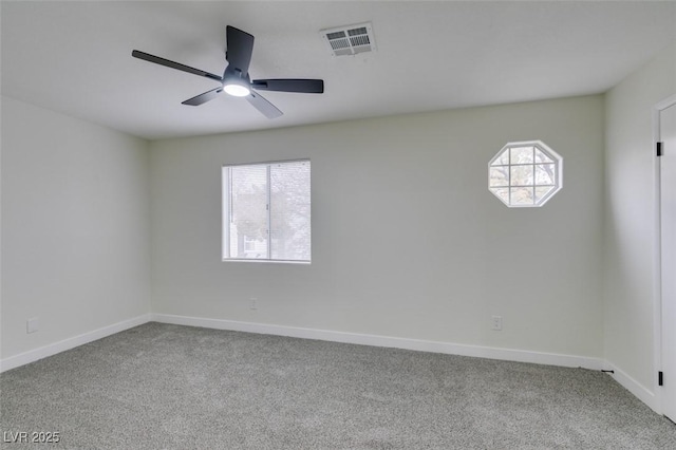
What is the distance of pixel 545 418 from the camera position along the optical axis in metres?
2.10

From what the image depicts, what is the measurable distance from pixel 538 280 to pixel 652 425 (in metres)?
1.21

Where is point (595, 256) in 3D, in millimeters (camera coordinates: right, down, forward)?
(2320, 281, 2805)

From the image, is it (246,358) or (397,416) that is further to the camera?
(246,358)

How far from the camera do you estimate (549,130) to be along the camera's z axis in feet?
9.48

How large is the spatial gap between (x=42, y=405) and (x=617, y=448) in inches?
150

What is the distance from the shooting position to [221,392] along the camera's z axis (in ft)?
7.93

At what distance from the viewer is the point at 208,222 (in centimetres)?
402

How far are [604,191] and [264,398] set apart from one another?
336 centimetres

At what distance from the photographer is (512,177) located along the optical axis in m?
3.06

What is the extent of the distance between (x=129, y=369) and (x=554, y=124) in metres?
4.49

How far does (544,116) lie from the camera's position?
2.90 m

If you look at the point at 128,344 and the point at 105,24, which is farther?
the point at 128,344

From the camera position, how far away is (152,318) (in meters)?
4.27

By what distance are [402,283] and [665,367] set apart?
1.98 m

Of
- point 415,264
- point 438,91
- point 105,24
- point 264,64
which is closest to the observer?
point 105,24

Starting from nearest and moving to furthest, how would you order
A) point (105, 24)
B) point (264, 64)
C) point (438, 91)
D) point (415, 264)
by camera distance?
point (105, 24), point (264, 64), point (438, 91), point (415, 264)

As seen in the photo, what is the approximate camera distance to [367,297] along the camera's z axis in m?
3.42

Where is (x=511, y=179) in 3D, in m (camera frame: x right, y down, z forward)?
(1.71, -0.45, 3.06)

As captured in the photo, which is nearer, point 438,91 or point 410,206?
point 438,91

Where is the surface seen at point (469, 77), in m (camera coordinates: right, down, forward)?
(1.04, -1.16, 2.45)

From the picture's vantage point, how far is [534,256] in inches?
116

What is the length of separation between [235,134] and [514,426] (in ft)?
13.0
